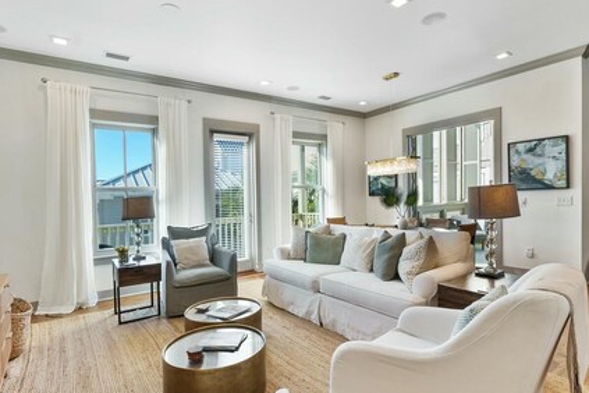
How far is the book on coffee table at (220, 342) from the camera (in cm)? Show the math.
Edge pixels: (199, 345), (245, 341)
Real size: about 28.1 cm
Size in the image = sqrt((245 - 199)^2 + (345 - 341)^2) = 46 px
Focal length: about 380 px
Distance from the camera = focal length * real size / size in the image = 380 * 28.1 / 46 = 232.1 cm
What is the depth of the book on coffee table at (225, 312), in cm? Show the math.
Edge pixels: (204, 313), (250, 310)
Real size: about 35.2 cm
Size in the image = sqrt((250 - 204)^2 + (313 - 310)^2) = 46 px
Distance from the camera = focal length * real size / size in the image = 380 * 35.2 / 46 = 290.8 cm
